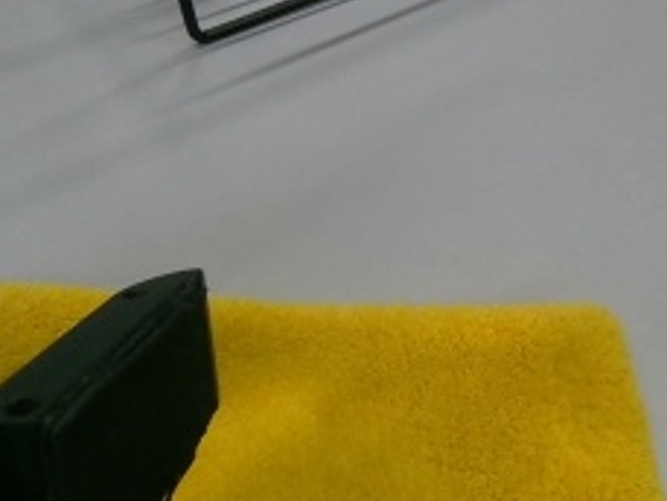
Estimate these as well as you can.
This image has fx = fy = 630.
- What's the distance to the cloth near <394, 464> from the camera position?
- 14.1 cm
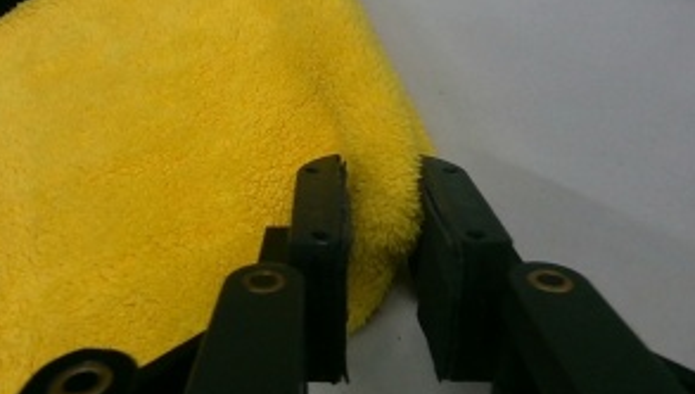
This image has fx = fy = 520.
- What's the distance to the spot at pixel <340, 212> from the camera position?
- 8.1 cm
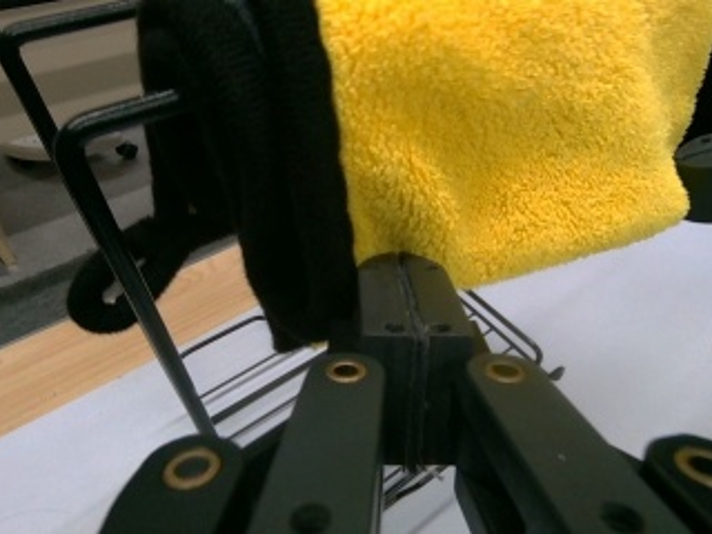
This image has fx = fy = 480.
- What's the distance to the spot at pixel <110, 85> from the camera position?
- 119.7 cm
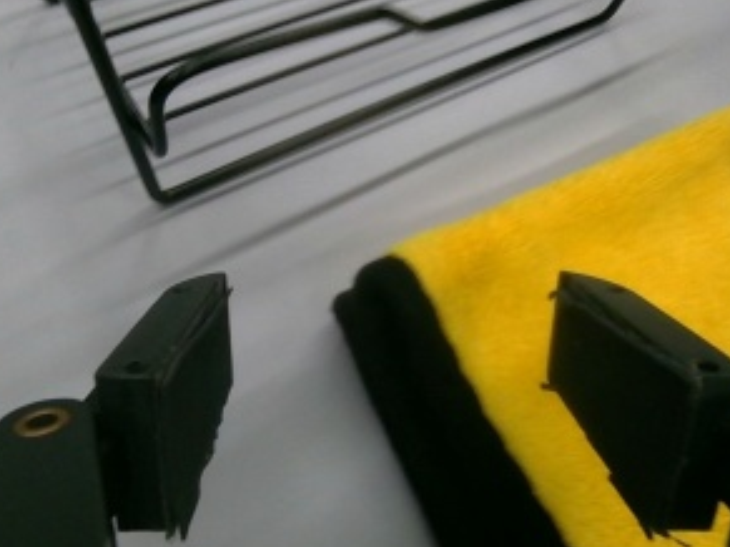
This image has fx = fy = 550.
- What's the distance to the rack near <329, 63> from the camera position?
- 20.0 cm
